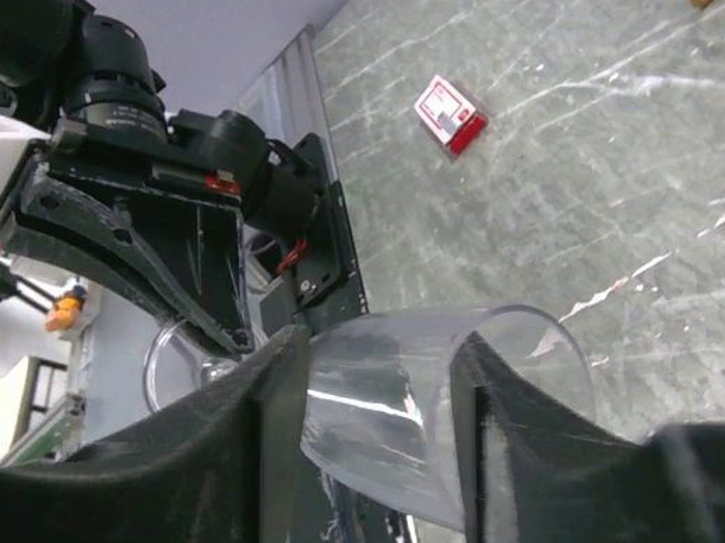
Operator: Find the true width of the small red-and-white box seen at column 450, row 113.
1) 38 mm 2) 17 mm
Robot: 1)
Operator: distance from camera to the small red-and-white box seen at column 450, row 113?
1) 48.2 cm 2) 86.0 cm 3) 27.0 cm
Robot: 1)
